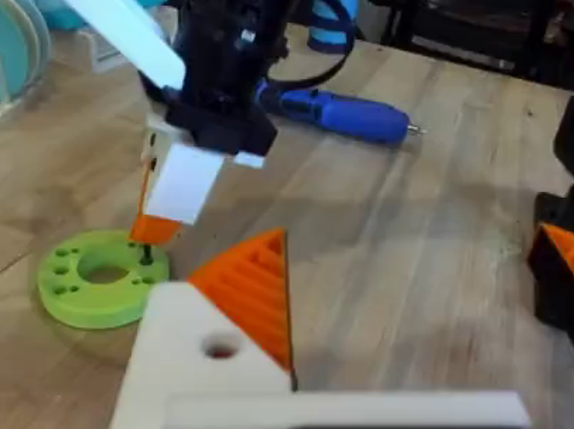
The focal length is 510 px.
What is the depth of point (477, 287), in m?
0.43
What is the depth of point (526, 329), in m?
0.40
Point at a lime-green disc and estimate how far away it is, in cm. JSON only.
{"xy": [99, 274], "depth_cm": 38.9}
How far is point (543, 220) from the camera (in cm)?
51.0
